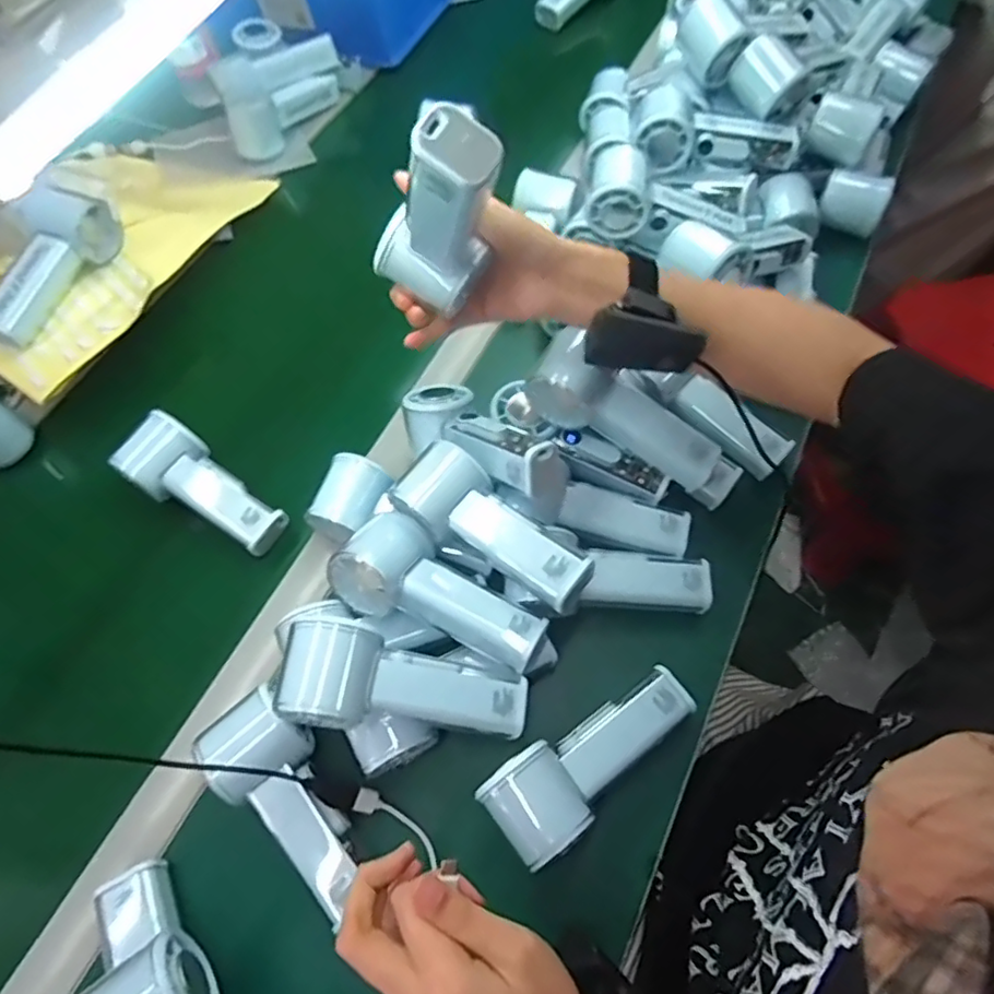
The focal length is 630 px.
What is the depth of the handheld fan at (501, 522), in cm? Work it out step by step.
Opposite edges: (413, 467), (587, 583)
True size ≈ 14.5 cm
Size in pixels = √((587 - 413)² + (583 - 467)²) = 209 px
Depth = focal length × true size / size in pixels = 630 × 14.5 / 209 = 43.7 cm
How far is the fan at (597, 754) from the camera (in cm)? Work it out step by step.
Opposite edges: (501, 831), (689, 693)
True size ≈ 15.3 cm
Size in pixels = √((689 - 501)² + (831 - 693)²) = 233 px
Depth = focal length × true size / size in pixels = 630 × 15.3 / 233 = 41.4 cm
